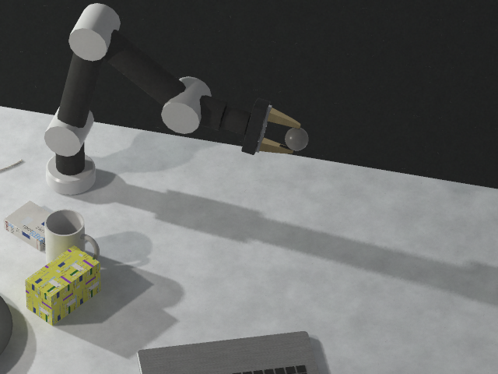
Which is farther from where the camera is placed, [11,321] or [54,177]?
[54,177]

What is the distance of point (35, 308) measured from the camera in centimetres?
373.7

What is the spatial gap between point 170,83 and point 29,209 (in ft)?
1.245

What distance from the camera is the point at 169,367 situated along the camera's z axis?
364.6cm

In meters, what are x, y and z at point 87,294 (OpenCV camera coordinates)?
(-0.291, 0.193, 3.768)

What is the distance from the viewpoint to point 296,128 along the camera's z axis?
378.5 centimetres

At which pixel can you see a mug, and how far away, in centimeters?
(65, 234), 386.2 centimeters

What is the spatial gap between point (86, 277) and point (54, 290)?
7.4cm

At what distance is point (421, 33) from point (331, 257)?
190.6 centimetres

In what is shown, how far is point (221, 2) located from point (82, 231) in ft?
6.757

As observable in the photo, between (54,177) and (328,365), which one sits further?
(54,177)

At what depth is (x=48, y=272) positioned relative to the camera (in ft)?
12.226

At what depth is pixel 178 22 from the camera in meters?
5.684

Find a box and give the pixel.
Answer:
(28,224)

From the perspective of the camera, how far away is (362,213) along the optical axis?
3.976 meters

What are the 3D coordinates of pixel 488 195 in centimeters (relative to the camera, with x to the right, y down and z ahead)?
(46.1, 1.6, 402.8)

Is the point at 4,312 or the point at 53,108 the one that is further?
the point at 53,108

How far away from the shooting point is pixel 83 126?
154.07 inches

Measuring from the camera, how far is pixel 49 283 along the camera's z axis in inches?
145.90
